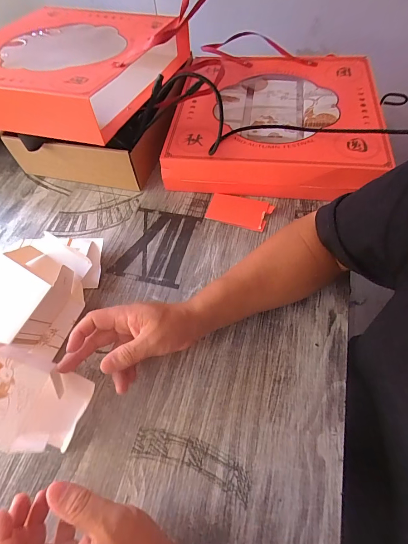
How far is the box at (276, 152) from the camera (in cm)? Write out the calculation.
Edges: (159, 158), (395, 158)
Real size ≈ 44.8 cm
Apparent size = 395 - 159 = 236 px
Focal length ≈ 310 px
Distance = focal length × real size / apparent size = 310 × 44.8 / 236 = 58.8 cm
